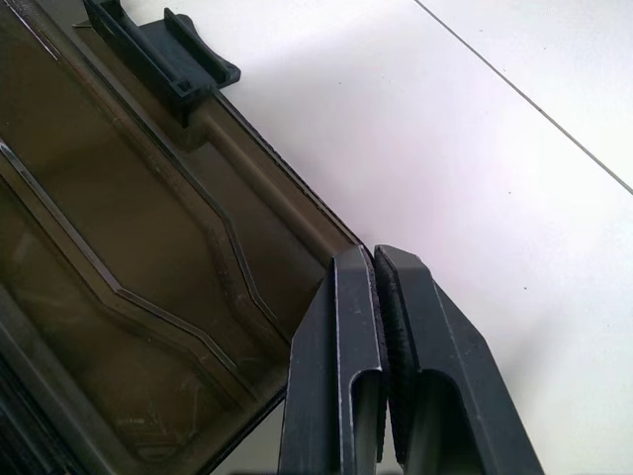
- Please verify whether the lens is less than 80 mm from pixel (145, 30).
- No.
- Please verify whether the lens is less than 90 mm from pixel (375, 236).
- No.
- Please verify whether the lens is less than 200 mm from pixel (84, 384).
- Yes.
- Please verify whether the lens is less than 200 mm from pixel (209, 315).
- Yes.
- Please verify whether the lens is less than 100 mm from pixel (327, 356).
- Yes.
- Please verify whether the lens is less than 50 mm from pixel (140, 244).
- No.
